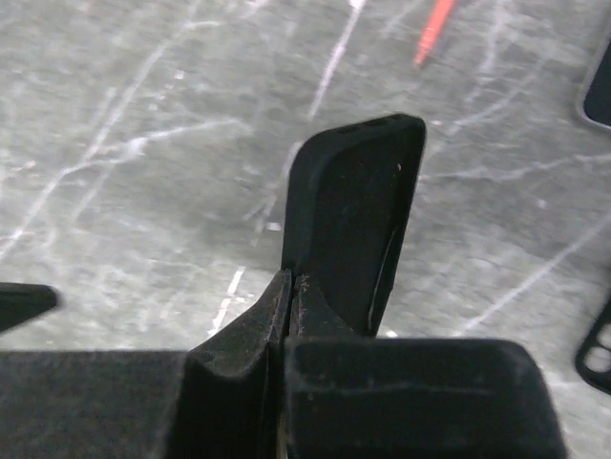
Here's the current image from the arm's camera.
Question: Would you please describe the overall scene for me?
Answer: A dark gripper reaches in from the bottom of the view towards a black, rounded rectangular object that looks like a phone case. It is above a grey marble-patterned surface with pale veins. Other dark items are partly visible at the edges, along with a thin reddish object at the top.

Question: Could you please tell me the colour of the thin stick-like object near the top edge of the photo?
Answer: It is a reddish-orange colour.

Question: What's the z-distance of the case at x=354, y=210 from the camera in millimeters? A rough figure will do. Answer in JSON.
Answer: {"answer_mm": 176}

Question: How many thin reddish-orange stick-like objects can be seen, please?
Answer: There is one.

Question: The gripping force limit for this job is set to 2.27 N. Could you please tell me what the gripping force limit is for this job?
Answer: 2.27 N

